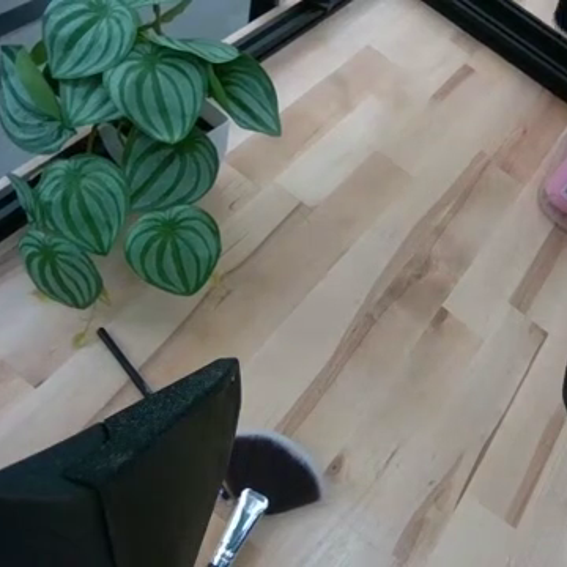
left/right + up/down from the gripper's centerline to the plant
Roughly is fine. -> Shift it 5 inches left and 3 inches up.
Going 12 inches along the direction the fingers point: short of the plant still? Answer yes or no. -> No
